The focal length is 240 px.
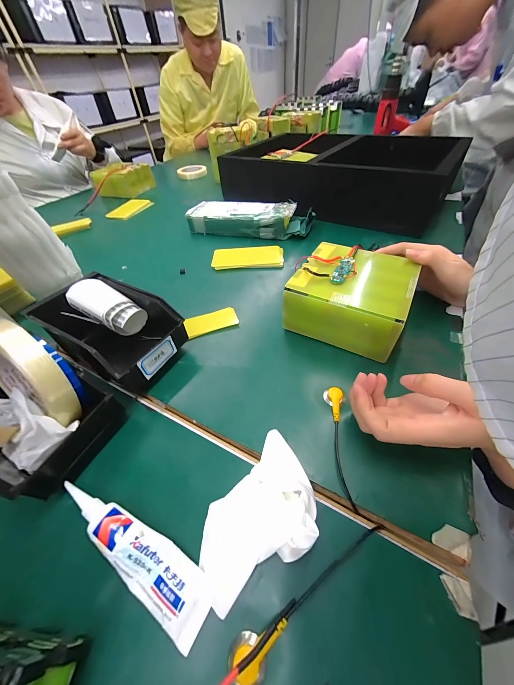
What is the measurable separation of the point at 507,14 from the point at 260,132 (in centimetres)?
68.7

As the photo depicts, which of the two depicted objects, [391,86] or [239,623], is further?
[391,86]

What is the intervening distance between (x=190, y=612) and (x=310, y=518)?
0.336 feet

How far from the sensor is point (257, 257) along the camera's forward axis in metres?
0.501

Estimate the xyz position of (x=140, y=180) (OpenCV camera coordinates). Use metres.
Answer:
(-0.410, -0.569, 0.862)

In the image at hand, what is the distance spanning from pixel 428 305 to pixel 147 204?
33.19 inches

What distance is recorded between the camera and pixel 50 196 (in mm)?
913

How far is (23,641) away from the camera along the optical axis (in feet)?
0.498

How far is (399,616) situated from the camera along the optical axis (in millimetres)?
169

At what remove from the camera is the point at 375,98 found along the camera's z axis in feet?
4.416

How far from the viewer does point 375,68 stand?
1.413 metres

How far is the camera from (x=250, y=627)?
0.167 metres

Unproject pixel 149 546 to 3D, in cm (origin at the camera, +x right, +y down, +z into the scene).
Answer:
(-8.4, 16.0, 19.2)

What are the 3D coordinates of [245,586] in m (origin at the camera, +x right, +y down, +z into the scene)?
(-0.008, 0.175, 0.175)

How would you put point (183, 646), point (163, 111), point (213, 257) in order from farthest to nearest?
point (163, 111) → point (213, 257) → point (183, 646)

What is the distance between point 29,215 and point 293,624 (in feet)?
1.767

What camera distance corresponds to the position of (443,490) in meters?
0.209

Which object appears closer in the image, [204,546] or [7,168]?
[204,546]

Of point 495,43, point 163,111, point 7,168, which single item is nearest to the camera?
point 495,43

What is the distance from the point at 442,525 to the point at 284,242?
0.523 meters

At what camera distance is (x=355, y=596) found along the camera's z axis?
0.176 metres

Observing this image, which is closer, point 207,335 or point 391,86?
point 207,335

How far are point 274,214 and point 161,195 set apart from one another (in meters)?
0.554
